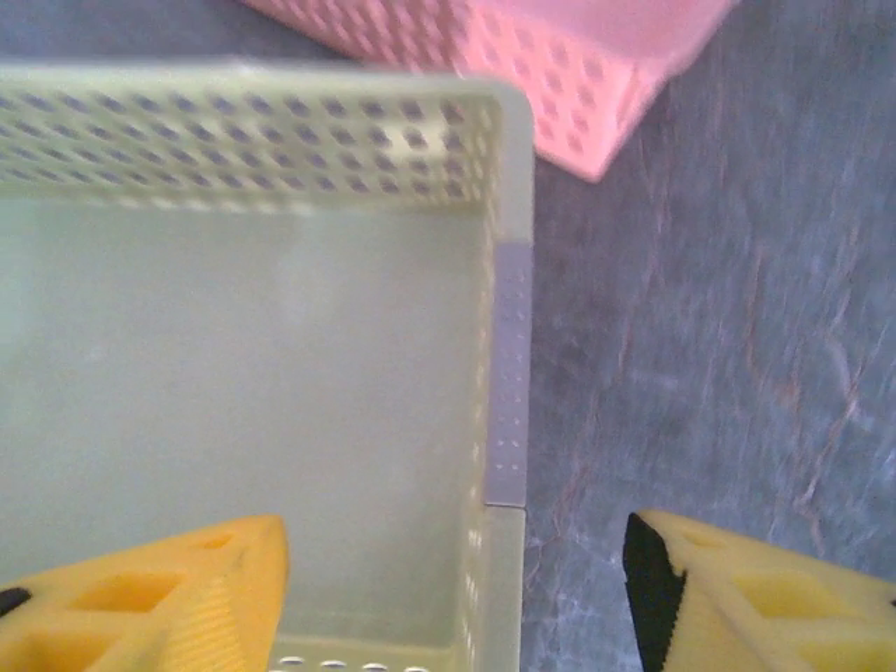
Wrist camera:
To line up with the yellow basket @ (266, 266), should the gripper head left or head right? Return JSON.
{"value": "left"}
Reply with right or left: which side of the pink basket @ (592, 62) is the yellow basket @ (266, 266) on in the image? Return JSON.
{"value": "left"}
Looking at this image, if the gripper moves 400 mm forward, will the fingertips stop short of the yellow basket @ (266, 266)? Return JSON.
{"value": false}
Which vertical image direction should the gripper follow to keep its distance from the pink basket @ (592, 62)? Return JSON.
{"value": "down"}
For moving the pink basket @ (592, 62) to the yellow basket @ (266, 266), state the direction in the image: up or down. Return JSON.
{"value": "down"}
